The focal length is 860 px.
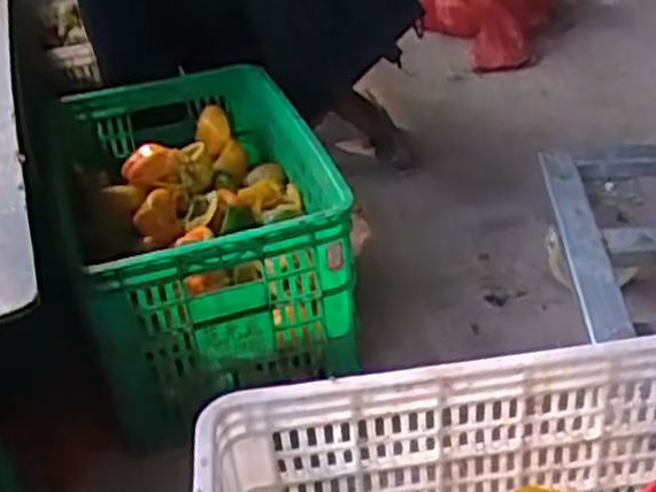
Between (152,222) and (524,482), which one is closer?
(524,482)

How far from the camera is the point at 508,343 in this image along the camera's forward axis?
1365 millimetres

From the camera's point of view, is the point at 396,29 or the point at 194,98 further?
the point at 396,29

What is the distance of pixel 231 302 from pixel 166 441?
8.72 inches

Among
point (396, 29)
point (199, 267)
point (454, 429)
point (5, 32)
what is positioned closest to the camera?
point (454, 429)

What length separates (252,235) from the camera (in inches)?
39.46

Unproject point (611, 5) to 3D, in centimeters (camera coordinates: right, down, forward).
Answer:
(87.4, -74.1, 261.6)

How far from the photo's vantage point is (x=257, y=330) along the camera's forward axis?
3.636 feet

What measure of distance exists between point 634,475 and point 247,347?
495mm

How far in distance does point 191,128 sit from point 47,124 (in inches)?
8.58

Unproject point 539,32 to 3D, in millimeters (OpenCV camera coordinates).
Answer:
(591, -596, 2380)

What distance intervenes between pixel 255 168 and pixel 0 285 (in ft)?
2.22

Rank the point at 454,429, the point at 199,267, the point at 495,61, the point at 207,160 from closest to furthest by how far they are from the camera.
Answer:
the point at 454,429 < the point at 199,267 < the point at 207,160 < the point at 495,61

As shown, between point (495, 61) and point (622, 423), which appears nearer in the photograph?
point (622, 423)

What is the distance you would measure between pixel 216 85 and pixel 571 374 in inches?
28.18

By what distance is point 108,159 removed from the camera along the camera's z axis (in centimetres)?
137.2

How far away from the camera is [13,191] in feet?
3.08

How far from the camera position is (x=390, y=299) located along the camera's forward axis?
4.508 feet

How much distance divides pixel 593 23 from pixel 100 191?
1.75 meters

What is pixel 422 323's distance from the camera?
1.36 meters

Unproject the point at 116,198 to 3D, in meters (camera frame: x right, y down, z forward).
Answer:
(-0.308, -0.070, 1.260)

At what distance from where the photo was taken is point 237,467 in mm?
825

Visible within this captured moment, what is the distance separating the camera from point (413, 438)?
0.85 meters
